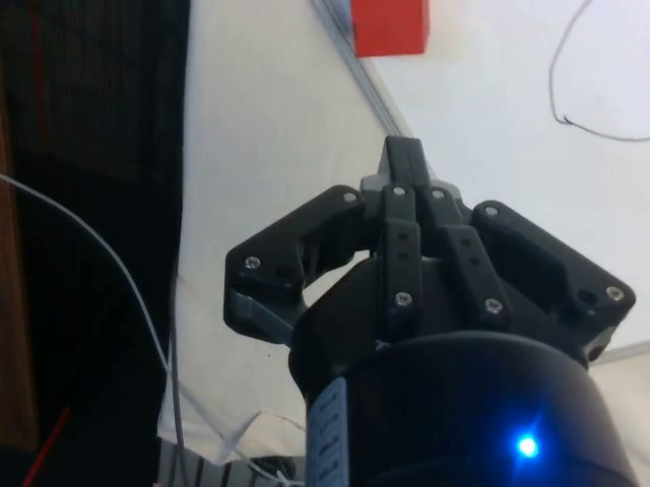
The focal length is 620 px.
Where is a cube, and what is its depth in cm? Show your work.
Pixel: (390, 25)
Edges: (353, 28), (430, 28)
Apparent size = 430 − 353 = 77 px
Real size ≈ 5.3 cm
Depth = focal length × real size / apparent size = 620 × 5.3 / 77 = 42.7 cm
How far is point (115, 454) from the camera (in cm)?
102.0
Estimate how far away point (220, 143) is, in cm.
57.5
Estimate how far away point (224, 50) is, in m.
0.519
